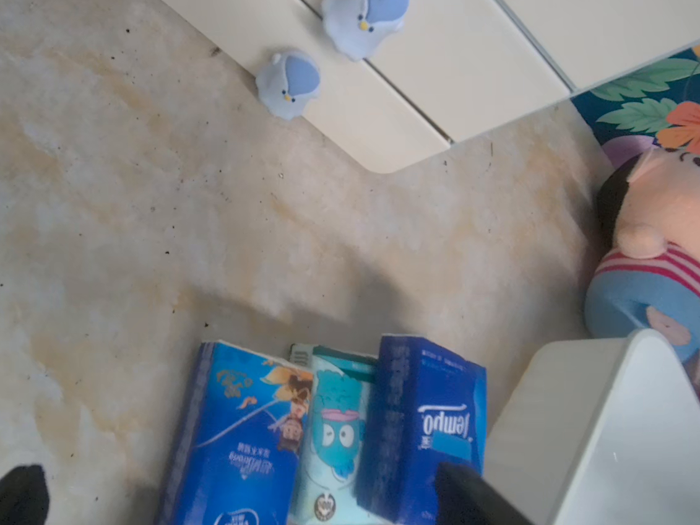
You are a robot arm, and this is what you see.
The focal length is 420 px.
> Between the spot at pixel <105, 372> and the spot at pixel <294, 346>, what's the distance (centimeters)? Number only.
9.2
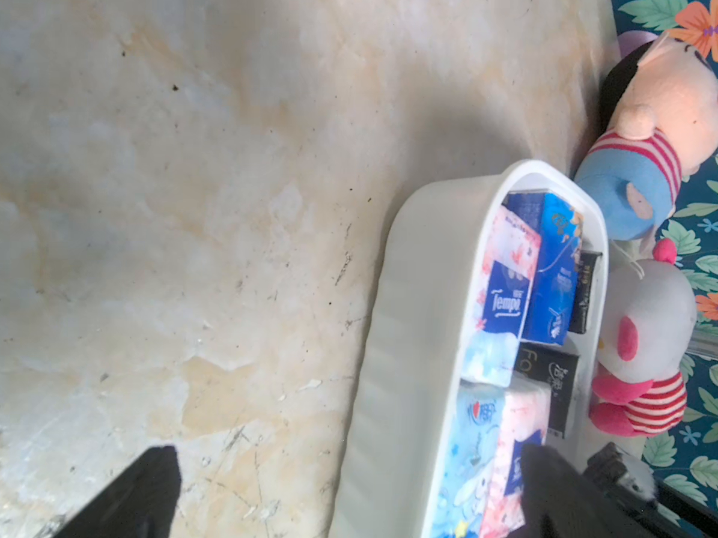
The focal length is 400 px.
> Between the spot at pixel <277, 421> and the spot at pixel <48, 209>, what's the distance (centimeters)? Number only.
11.9
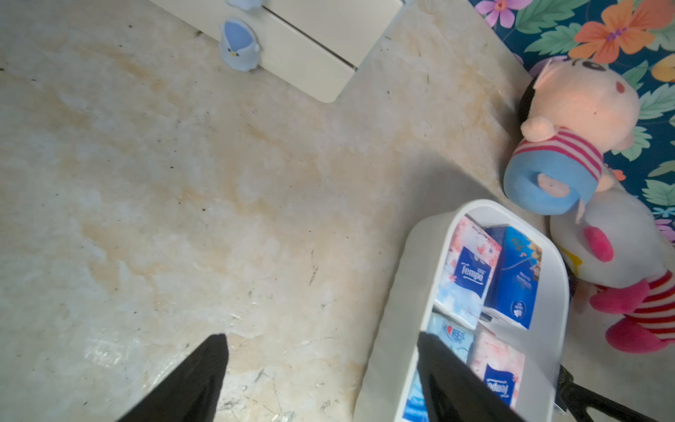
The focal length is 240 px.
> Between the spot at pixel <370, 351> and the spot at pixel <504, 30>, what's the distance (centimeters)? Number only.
45.0
